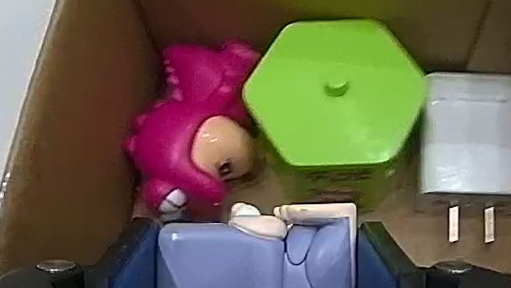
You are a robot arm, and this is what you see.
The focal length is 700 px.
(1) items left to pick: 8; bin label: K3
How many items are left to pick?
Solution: 8 items
(2) The pink dinosaur toy near (x=187, y=136) is how far from the camera? (in cm)
Solution: 22.6 cm
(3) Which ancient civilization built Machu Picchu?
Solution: The Inca
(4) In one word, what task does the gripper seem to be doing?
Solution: Picking
(5) Guess how far the green hexagonal container near (x=332, y=104) is from the lens. (in cm)
Solution: 21.3 cm
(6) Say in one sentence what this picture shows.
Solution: A cardboard box holds a pink toy figure, a green six-sided object, a white plug adapter and a light blue item near the gripper.
(7) Can I get the width of the green hexagonal container near (x=332, y=104)? (in cm)
Solution: 5.6 cm
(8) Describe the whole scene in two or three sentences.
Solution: The camera looks down into a brown cardboard box with several small items in it. A bright pink toy figure lies on the left, a lime green six-sided object with a small knob is in the middle, and a white plug with two metal prongs is on the right. At the bottom, a light blue and cream item sits between the dark jaws of a gripper.
